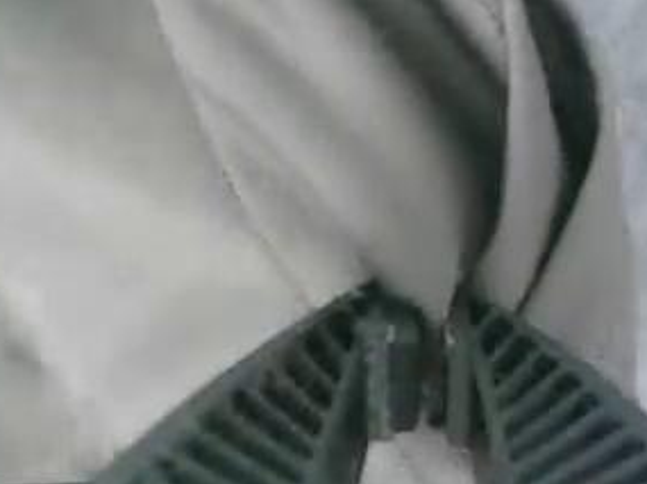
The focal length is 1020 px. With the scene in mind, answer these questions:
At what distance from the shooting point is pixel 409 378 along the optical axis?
12.4 centimetres

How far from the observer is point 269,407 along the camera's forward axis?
105 millimetres

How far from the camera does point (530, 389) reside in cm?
11.2

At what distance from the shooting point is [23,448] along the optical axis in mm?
202

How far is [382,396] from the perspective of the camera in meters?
0.121

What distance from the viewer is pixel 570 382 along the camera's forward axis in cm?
10.9

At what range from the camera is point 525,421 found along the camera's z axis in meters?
0.107

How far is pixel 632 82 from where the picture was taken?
0.622ft

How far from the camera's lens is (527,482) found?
0.321 ft

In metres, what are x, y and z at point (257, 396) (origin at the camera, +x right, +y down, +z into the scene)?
(-0.006, 0.015, 0.106)
